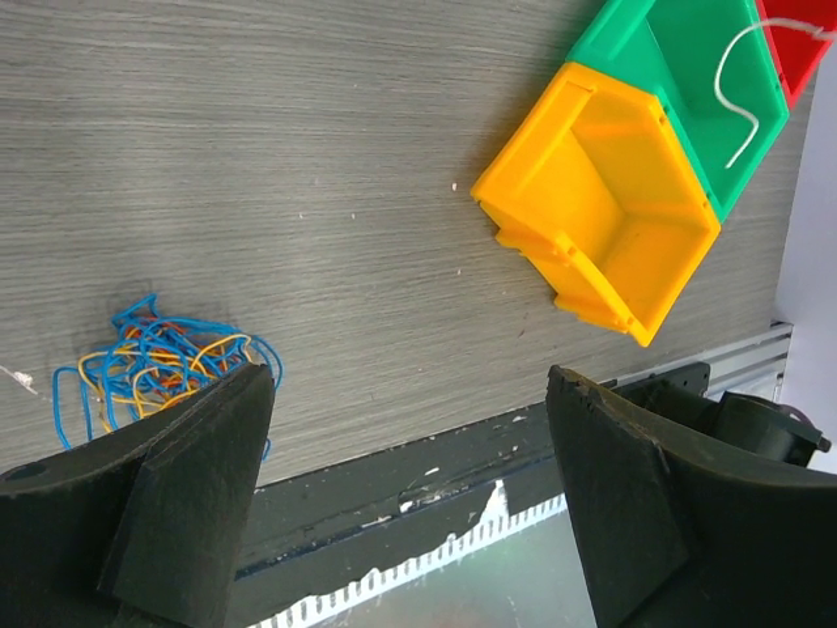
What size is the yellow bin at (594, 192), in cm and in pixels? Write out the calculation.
True span ≈ 13.7 cm
Edges: (549, 281), (667, 121)
Apparent span = √((667 − 549)² + (281 − 121)²) = 199 px
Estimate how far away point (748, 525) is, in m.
0.061
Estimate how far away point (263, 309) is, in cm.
31.2
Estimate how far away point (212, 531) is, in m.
0.107
